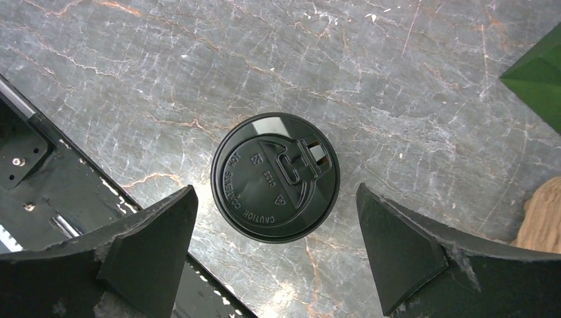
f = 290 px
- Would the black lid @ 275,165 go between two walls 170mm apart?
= Yes
